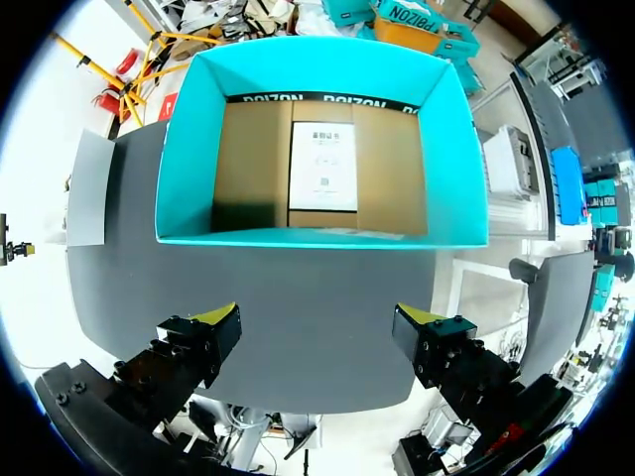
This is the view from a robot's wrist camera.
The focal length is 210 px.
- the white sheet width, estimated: 12 centimetres.
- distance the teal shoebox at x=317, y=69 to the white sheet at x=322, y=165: 17 centimetres.
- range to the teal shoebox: 26 centimetres.
